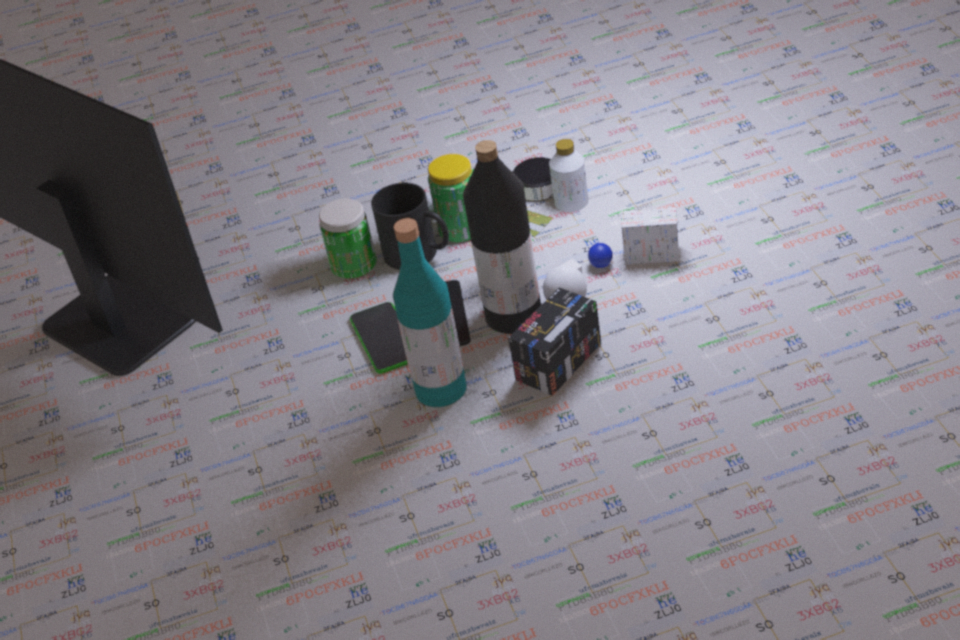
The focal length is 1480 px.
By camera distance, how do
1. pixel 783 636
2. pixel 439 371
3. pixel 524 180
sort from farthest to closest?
1. pixel 524 180
2. pixel 439 371
3. pixel 783 636

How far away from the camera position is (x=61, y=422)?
2.209 m

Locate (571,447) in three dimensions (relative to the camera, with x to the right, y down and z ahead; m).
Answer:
(0.125, 0.174, 2.026)

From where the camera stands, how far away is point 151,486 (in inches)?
81.98

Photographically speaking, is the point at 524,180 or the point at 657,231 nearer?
the point at 657,231

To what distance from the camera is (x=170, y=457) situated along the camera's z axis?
212.1 cm

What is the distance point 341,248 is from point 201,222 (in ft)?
1.133

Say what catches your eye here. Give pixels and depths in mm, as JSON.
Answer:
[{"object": "can", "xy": [535, 178], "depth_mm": 2443}]

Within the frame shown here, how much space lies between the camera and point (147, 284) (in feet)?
7.178

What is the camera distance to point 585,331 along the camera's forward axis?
2121mm

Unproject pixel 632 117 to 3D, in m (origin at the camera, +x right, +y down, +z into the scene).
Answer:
(0.267, -0.354, 2.597)

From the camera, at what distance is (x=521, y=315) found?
2.196 metres

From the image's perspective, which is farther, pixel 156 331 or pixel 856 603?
pixel 156 331

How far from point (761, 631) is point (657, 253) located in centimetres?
70.5

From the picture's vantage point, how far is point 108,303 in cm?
229.4

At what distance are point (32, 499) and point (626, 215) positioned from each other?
3.171 feet

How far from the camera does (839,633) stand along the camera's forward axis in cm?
174.2

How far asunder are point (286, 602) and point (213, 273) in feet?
2.353
